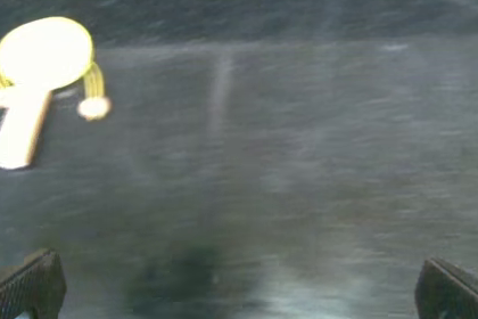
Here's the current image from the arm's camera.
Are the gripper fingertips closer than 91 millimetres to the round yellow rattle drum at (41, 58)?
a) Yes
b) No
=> b
